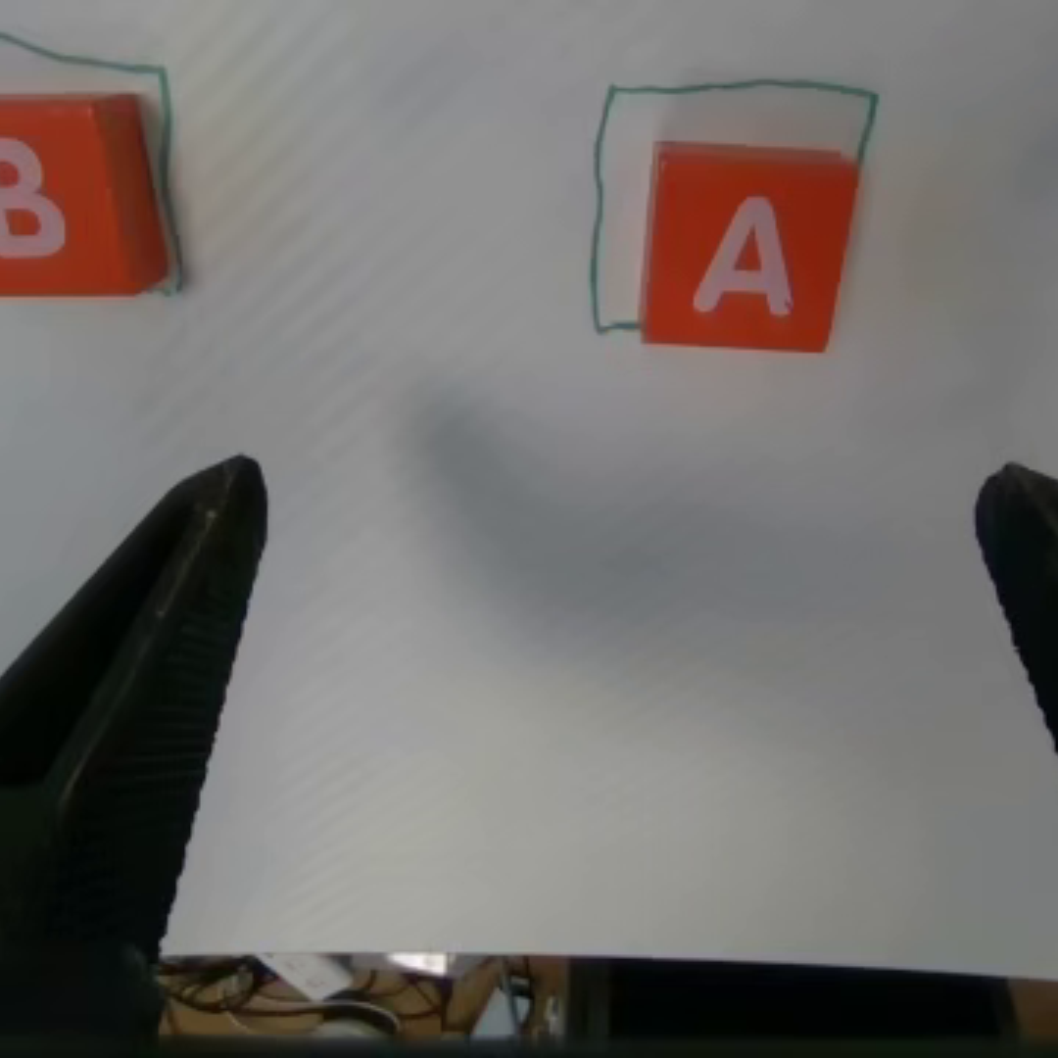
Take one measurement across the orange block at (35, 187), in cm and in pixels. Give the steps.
Physical span ≈ 2.9 cm
Endpoints: (33, 98), (38, 295)
Span in pixels = √((38 - 33)² + (295 - 98)²) = 197 px
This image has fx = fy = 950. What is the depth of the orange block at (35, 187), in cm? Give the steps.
Distance = focal length × physical span / span in pixels = 950 × 2.9 / 197 = 14.0 cm
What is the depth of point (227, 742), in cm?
21.3
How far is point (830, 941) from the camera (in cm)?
23.8
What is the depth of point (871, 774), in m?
0.213
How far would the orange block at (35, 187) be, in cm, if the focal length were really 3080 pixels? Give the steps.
Distance = focal length × physical span / span in pixels = 3080 × 2.9 / 197 = 45.3 cm
